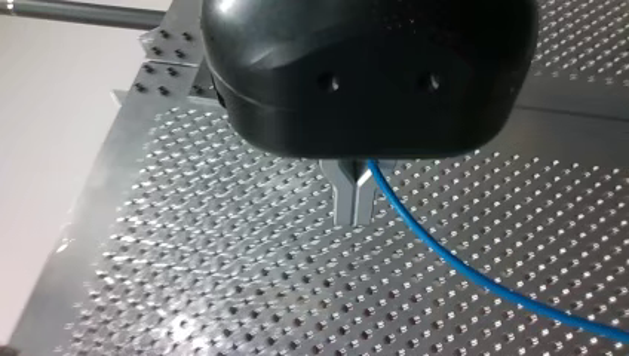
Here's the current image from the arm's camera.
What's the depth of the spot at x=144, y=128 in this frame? 510 mm
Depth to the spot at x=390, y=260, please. 425 mm
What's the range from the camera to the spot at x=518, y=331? 392 mm
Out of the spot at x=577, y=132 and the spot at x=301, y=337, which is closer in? the spot at x=301, y=337
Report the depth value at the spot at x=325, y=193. 462 mm
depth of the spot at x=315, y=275 421 mm
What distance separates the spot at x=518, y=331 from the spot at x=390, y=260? 124 mm
